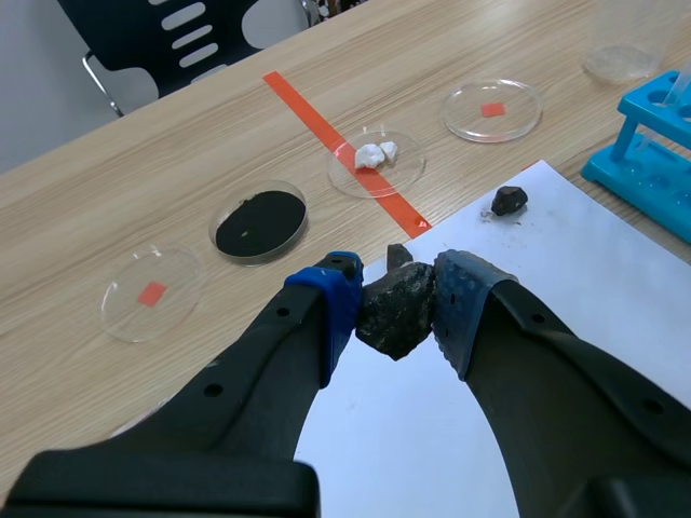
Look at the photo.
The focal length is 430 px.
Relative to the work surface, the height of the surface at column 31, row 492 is 227 mm.
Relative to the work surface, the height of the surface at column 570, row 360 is 190 mm.
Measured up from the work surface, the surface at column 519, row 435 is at 165 mm.
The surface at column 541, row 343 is 185 mm above the work surface.
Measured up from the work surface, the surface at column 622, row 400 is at 196 mm.
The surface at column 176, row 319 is 0 mm above the work surface.
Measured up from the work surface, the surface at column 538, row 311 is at 179 mm.
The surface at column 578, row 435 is 186 mm above the work surface.
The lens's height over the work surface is 274 mm.
